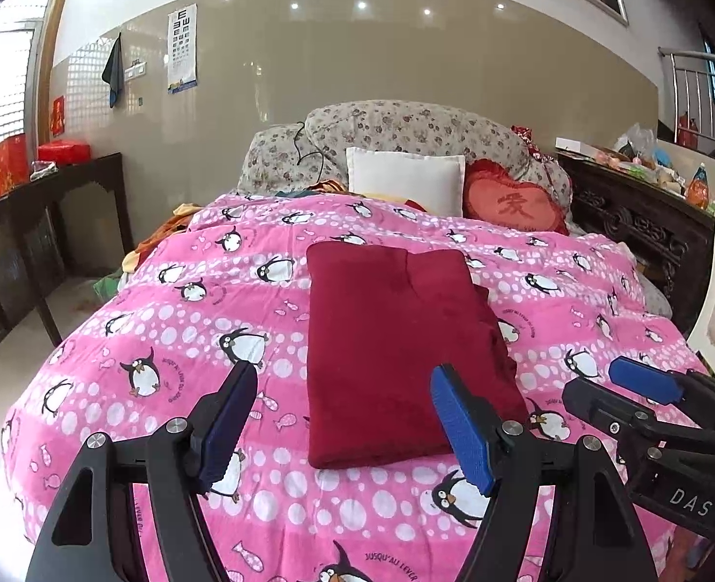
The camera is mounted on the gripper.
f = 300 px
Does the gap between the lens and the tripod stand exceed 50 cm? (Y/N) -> I don't see any tripod stand in this image.
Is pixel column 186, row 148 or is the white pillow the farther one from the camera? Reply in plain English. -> Pixel column 186, row 148 is further.
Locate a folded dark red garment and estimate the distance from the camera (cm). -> column 396, row 347, 24 cm
